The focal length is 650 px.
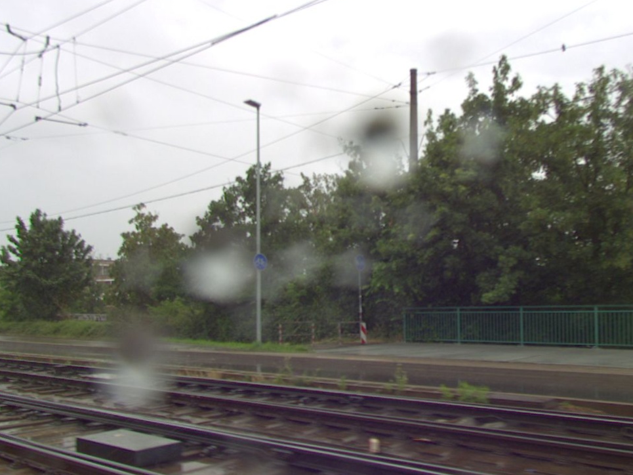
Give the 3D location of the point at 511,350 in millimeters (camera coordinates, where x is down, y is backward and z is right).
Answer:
(3691, -21594, 6554)

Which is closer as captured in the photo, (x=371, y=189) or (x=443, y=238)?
(x=443, y=238)

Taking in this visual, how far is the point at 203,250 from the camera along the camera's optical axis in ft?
115

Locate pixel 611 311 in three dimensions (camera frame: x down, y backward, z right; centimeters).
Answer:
(239, -2136, 977)

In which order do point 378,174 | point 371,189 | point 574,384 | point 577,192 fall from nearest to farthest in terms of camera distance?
point 574,384, point 577,192, point 371,189, point 378,174

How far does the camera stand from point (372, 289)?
91.7 ft

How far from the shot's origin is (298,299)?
3052 cm

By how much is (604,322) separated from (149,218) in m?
36.6

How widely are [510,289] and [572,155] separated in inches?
168

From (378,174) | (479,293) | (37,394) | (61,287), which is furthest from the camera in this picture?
(61,287)

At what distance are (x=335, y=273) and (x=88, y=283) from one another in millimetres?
16285

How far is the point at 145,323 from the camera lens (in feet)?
154

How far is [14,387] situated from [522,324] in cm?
1661

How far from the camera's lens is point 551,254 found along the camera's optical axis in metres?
24.3

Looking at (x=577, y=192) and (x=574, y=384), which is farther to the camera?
(x=577, y=192)

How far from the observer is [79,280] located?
34.6 m

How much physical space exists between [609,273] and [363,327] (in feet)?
28.1

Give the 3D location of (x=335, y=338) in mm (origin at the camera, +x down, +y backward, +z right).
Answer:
(4329, -28444, 841)

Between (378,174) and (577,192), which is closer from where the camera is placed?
(577,192)

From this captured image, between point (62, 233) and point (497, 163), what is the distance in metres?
24.8

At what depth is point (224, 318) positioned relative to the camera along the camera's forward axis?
34469mm

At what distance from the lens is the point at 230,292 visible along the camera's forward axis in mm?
33140

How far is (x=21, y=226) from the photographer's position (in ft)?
115
